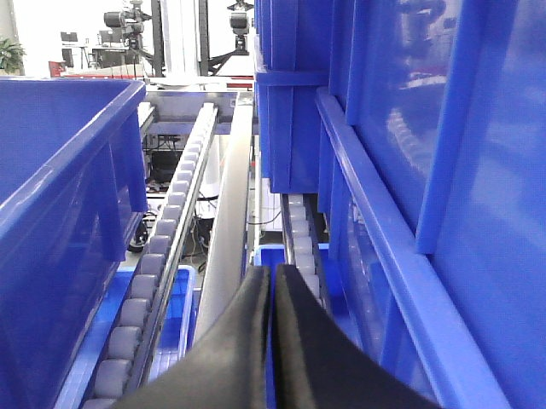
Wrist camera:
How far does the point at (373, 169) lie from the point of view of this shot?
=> I'd estimate 12.5 inches.
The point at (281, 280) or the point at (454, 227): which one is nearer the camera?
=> The point at (281, 280) sits closer.
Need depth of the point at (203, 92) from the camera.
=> It's 40.7 inches away.
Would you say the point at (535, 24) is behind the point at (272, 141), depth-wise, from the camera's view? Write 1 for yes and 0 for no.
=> 0
